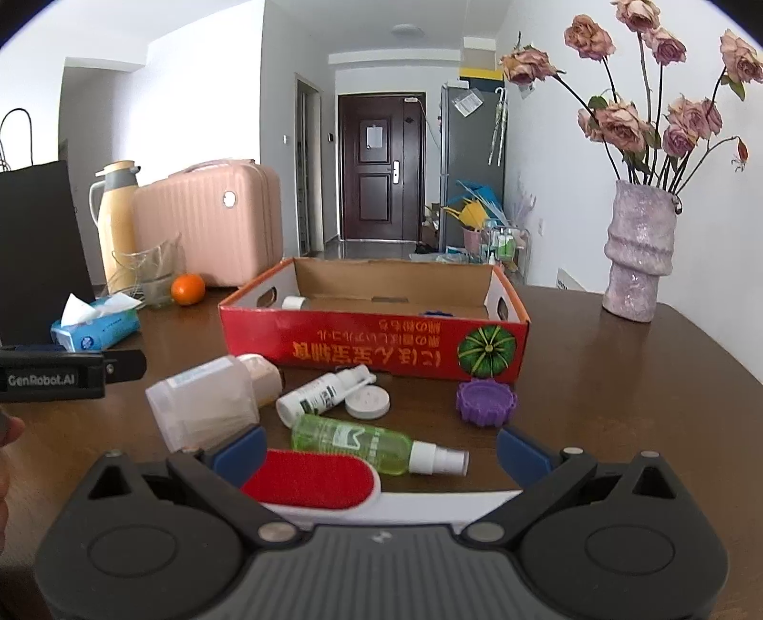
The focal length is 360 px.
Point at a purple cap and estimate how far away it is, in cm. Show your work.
Location: (483, 401)
Edge pixels: (456, 401), (516, 404)
Span in pixels = sqrt((516 - 456)^2 + (404 - 401)^2) = 60 px
Real span ≈ 5.3 cm
Distance = focal length * real span / span in pixels = 360 * 5.3 / 60 = 31.8 cm
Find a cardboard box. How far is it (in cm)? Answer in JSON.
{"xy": [343, 321], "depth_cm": 34.4}
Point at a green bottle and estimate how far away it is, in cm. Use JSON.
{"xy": [390, 453], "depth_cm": 23.6}
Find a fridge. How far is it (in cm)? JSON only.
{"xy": [467, 136], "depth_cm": 258.7}
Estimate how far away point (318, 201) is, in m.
3.923
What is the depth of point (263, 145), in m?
2.484
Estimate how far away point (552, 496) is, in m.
0.065
